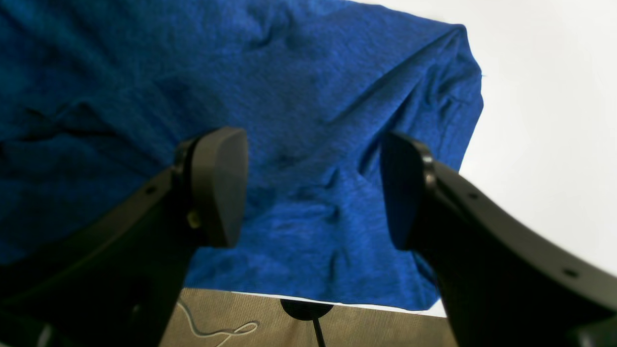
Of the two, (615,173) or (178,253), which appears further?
(615,173)

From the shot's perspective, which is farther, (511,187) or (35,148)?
(511,187)

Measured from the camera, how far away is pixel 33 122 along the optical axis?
15.0cm

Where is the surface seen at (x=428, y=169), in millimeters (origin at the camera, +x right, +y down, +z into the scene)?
(35, -1, 78)

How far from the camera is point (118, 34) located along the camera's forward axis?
0.151 meters

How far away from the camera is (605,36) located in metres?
0.212

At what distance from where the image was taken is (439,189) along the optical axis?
0.249 feet

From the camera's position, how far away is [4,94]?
0.477 feet

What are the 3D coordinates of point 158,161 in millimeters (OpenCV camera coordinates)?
(-88, -7, 159)

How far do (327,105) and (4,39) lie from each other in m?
0.177

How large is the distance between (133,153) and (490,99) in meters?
0.246

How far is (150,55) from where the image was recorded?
0.155 meters

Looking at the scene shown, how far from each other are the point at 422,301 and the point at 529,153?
148mm

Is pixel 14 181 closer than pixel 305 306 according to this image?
Yes

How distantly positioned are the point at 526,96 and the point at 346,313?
1053 millimetres

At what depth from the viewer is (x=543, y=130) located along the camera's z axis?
0.712ft

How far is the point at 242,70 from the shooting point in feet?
0.536

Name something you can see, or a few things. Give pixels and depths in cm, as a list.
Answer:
- t-shirt (301, 93): 16.9 cm
